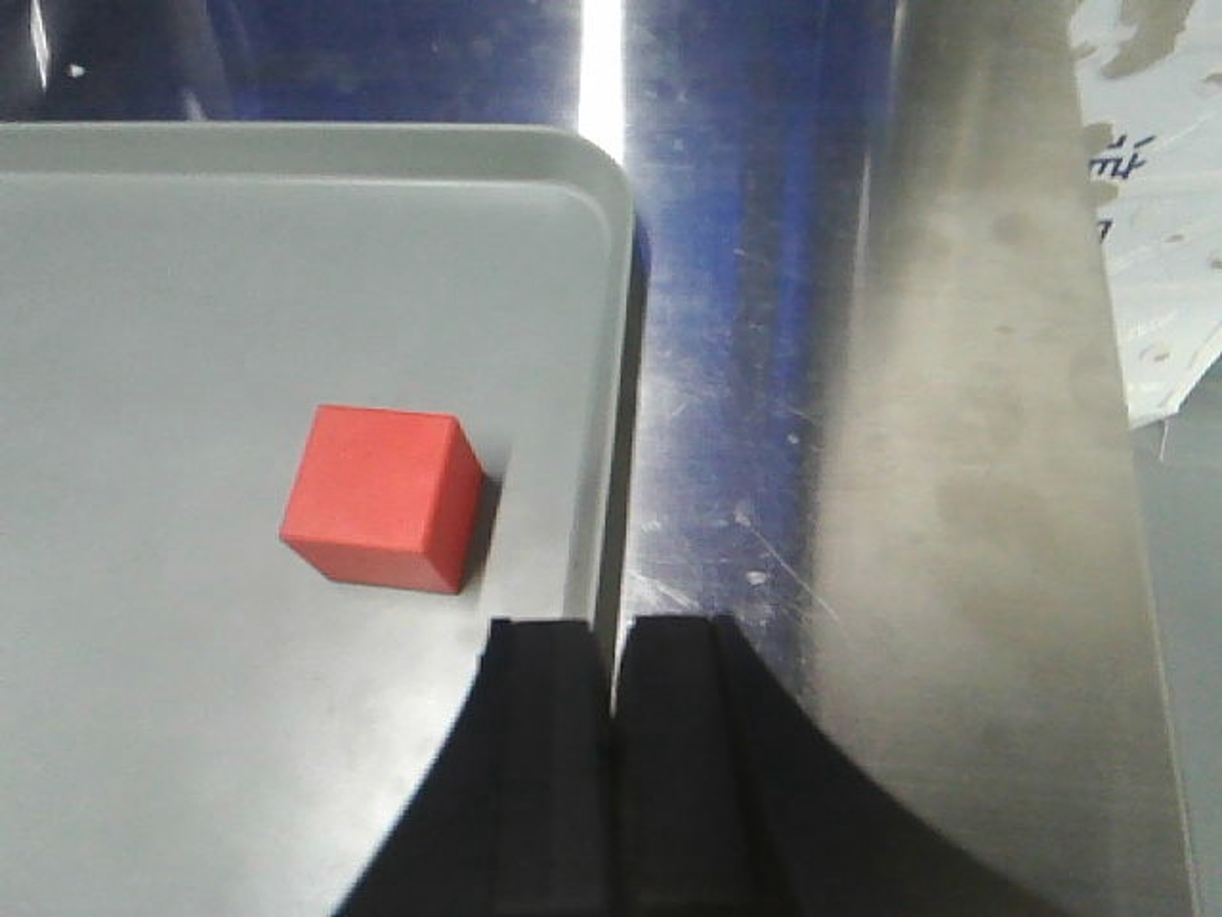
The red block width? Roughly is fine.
About 45mm, judging by the image.
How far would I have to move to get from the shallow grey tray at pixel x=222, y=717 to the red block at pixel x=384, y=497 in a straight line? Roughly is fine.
About 74mm apart.
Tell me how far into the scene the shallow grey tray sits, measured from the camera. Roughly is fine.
That's 239mm.
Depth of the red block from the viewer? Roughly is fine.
Approximately 222mm.
